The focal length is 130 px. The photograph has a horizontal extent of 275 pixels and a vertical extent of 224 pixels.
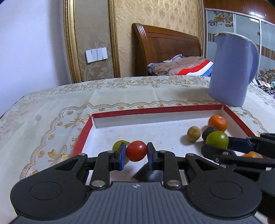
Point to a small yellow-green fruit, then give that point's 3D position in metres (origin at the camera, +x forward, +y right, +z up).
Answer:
(193, 133), at (0.212, 0.103, -0.034)

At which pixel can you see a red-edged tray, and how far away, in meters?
(155,110), 0.268 meters

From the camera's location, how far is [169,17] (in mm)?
1333

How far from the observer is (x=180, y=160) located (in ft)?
0.312

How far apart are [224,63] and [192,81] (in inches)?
8.41

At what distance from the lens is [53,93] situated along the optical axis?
18.90 inches

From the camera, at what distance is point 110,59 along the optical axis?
3.089 ft

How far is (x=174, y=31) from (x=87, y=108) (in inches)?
66.21

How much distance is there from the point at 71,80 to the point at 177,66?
885mm

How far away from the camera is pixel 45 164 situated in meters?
0.183

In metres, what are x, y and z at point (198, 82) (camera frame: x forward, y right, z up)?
(0.507, 0.272, 0.140)

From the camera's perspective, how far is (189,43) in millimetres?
1751

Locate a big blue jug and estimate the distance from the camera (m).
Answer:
(232, 69), 0.297 m

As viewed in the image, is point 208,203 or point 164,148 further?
point 164,148

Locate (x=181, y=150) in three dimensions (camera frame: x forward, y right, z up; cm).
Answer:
(21.1, 7.9, -6.2)

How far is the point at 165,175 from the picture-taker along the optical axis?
68 mm

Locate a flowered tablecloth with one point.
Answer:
(51, 110)

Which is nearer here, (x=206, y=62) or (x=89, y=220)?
(x=89, y=220)

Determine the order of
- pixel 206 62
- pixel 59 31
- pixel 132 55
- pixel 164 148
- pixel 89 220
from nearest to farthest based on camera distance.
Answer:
pixel 89 220 → pixel 164 148 → pixel 59 31 → pixel 132 55 → pixel 206 62

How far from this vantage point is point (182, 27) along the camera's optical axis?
5.390 ft

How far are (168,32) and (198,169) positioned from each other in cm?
166.2

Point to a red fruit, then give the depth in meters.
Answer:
[137,151], 0.136 meters
